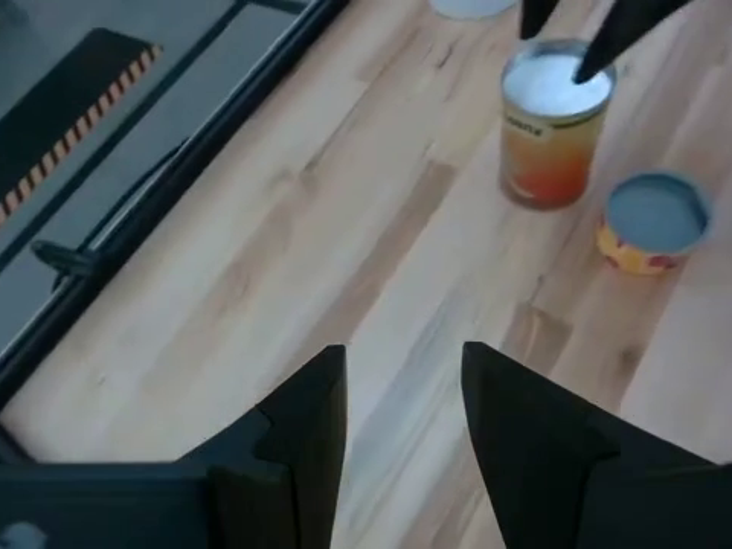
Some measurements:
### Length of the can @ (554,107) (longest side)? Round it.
11 cm.

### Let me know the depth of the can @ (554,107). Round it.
30 cm.

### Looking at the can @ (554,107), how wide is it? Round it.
6 cm.

